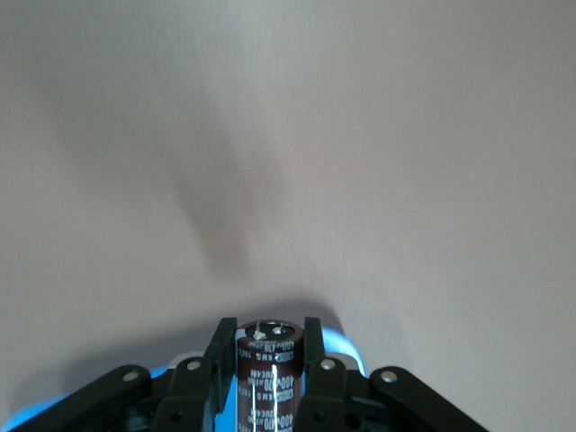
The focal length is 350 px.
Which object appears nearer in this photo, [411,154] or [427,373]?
[411,154]

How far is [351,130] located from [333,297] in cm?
12.5

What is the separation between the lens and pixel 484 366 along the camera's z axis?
0.921ft

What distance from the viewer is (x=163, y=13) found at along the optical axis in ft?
0.77

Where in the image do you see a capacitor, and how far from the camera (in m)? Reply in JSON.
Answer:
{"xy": [267, 378], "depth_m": 0.136}

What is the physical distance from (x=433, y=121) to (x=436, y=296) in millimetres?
134

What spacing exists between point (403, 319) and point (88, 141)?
26.7 centimetres

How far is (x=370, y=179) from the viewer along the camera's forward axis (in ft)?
0.84

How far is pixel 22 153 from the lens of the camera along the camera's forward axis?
9.49 inches

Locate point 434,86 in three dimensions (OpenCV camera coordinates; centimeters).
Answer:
(10.4, -9.6, 25.1)

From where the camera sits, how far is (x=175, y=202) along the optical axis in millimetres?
251

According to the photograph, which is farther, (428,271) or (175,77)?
(428,271)

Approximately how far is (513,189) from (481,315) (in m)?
0.10

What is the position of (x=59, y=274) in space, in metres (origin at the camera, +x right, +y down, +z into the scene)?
(-0.169, 0.040, 0.253)

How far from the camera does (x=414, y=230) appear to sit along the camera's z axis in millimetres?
263

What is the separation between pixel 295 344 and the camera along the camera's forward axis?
0.459 ft

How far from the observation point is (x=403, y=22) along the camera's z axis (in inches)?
9.61

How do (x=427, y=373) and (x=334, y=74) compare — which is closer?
(x=334, y=74)
